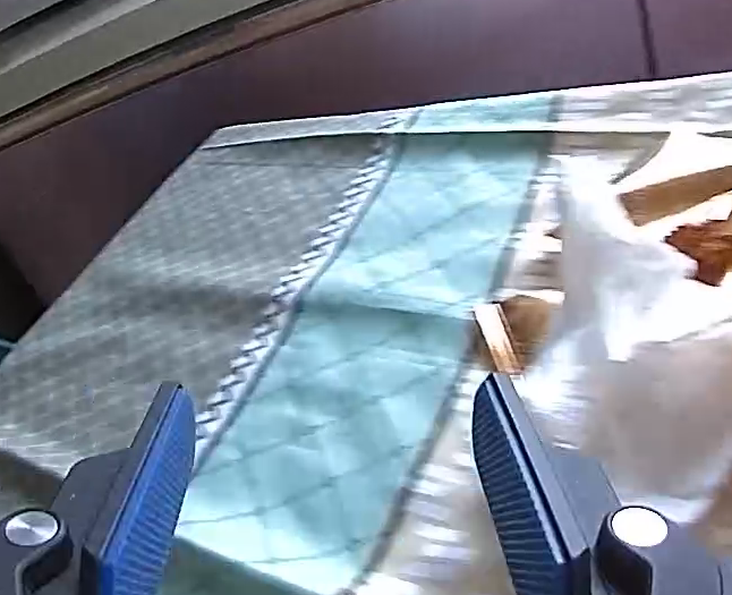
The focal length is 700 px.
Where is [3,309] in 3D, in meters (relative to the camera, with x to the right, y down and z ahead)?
(-0.427, 0.023, 0.746)

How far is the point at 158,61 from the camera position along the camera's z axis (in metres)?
0.592

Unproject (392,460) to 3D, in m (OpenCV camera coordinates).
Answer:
(0.009, 0.055, 0.232)

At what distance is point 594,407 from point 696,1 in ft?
1.895

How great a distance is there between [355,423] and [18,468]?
0.156 meters

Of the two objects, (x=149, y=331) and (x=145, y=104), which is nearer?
(x=149, y=331)

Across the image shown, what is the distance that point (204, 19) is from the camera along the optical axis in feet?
1.868

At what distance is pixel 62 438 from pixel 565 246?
0.748 ft

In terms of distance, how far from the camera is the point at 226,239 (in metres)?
0.368

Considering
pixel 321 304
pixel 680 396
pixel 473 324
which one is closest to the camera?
pixel 680 396

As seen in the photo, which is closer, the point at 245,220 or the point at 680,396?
the point at 680,396

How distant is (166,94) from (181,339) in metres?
0.377

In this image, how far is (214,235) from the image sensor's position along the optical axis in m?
0.377

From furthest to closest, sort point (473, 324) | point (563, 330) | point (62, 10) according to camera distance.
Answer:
point (62, 10) > point (473, 324) > point (563, 330)

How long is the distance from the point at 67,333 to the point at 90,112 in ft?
1.144

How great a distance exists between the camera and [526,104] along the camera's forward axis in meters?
0.360

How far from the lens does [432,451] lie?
22.9cm

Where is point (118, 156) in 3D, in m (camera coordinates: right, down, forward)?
(-0.245, -0.137, 0.649)

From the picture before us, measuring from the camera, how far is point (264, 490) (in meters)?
0.239

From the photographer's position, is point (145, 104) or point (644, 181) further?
point (145, 104)

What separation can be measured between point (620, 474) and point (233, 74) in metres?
0.533

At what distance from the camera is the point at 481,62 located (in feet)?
2.021

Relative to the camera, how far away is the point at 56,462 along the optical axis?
0.884 feet
